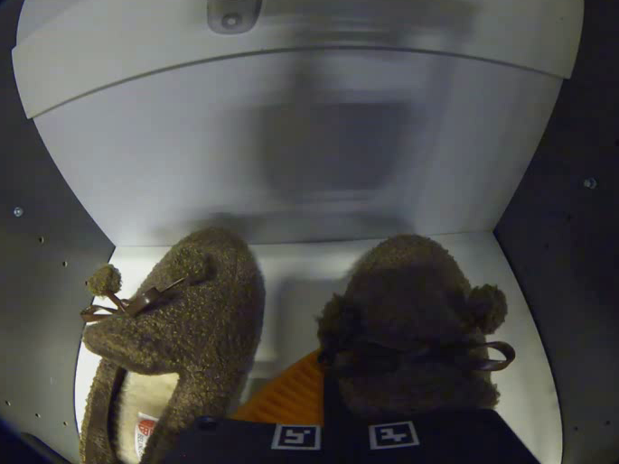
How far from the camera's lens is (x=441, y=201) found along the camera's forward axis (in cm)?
17.4

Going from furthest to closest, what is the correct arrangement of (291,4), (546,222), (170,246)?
(170,246) → (546,222) → (291,4)

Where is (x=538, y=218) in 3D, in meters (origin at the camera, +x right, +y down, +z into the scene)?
(0.141, -0.008, 0.145)

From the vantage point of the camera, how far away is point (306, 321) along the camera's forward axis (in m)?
0.18

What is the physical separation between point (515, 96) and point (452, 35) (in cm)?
5.1

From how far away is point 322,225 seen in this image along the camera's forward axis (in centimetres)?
19.7

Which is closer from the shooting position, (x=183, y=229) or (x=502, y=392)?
(x=502, y=392)

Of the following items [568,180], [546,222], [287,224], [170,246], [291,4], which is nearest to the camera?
[291,4]

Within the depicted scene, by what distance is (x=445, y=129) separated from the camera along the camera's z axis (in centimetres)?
12.9

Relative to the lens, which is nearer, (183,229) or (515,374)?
(515,374)

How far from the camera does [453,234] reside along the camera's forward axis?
205mm

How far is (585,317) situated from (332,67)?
19.1 cm

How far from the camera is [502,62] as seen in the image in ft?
0.30

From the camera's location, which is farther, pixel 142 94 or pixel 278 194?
pixel 278 194

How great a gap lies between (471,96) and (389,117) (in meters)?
0.04

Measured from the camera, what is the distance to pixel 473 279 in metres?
0.18

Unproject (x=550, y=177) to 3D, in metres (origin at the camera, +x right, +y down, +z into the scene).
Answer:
(0.138, -0.036, 0.126)

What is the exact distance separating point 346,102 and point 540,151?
0.401 ft

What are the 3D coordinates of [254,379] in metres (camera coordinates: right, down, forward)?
(-0.036, 0.101, 0.155)

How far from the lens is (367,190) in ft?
0.55

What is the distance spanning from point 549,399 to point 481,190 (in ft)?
0.55

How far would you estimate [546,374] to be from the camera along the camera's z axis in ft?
0.39

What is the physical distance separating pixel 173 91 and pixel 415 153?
0.13m
